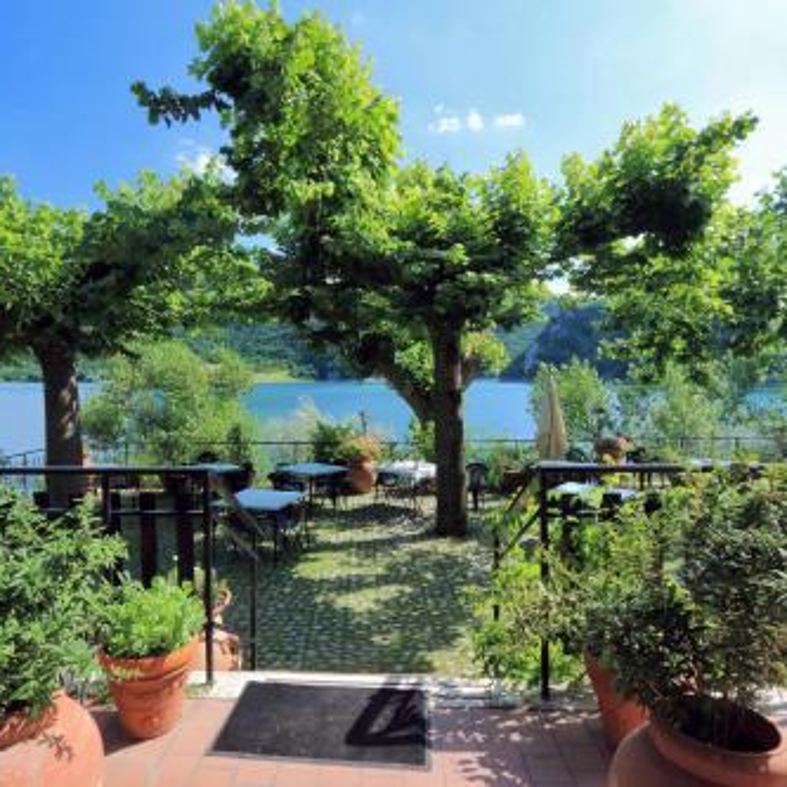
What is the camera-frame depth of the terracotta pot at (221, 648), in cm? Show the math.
Edges: (194, 659), (243, 659)
True size parallel to the image plane: about 30.6 cm
Apparent size = 243 - 194 = 49 px
Focal length: about 580 px
Distance = focal length * true size / apparent size = 580 * 30.6 / 49 = 362.2 cm
